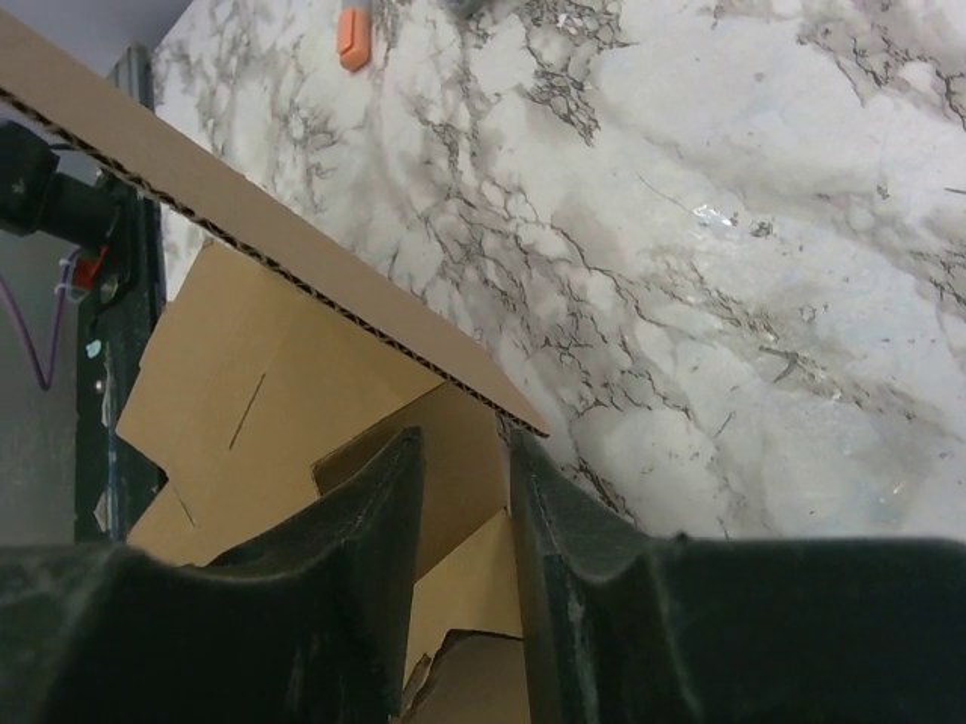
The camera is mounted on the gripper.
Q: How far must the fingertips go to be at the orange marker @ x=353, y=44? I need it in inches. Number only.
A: 15.5
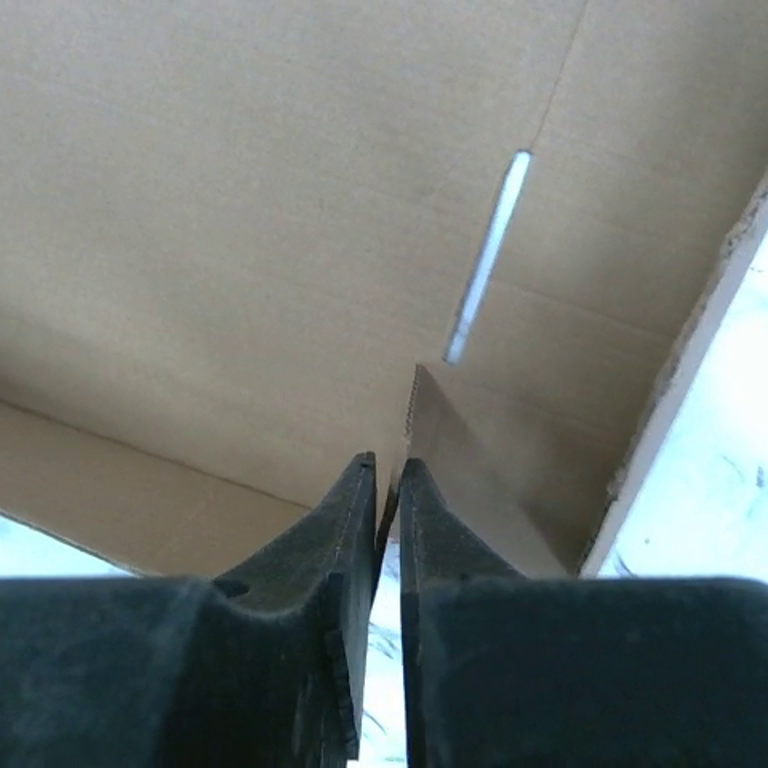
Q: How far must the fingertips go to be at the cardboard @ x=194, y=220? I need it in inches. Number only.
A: 3.5
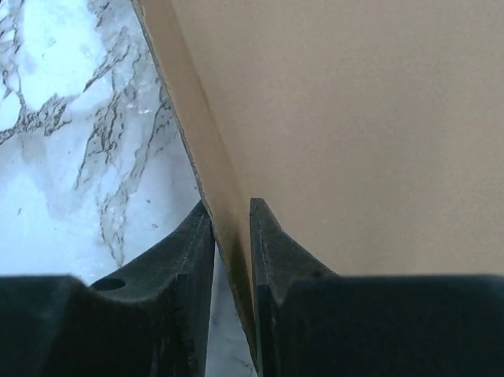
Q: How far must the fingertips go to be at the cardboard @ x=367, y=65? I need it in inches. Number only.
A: 3.7
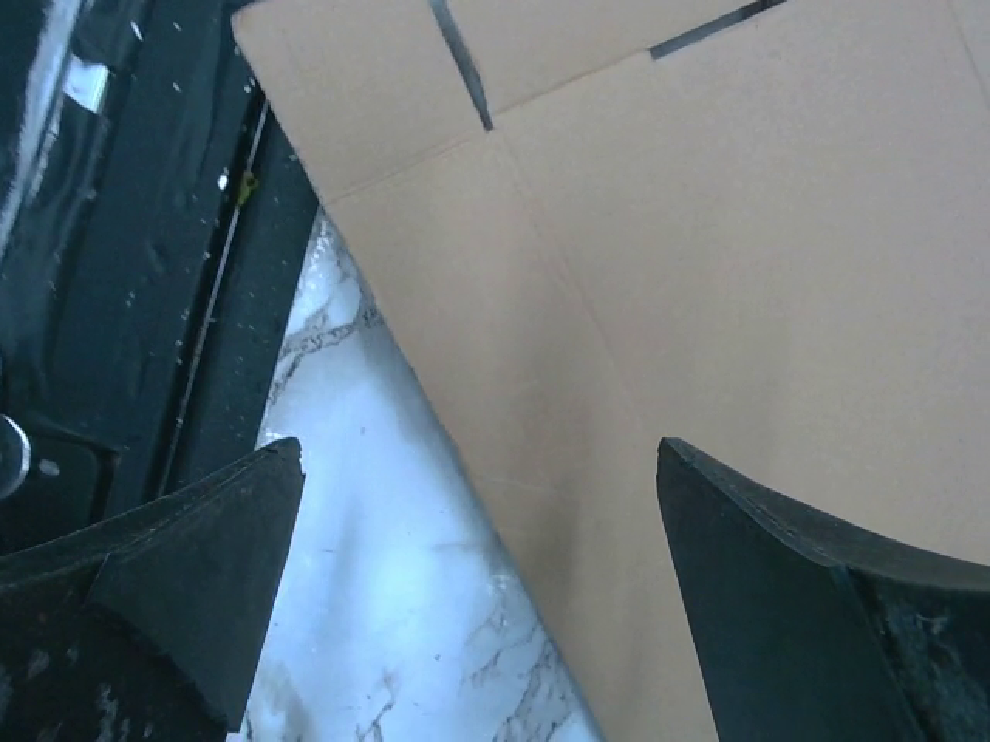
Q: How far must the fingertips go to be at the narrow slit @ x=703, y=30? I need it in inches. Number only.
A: 6.5
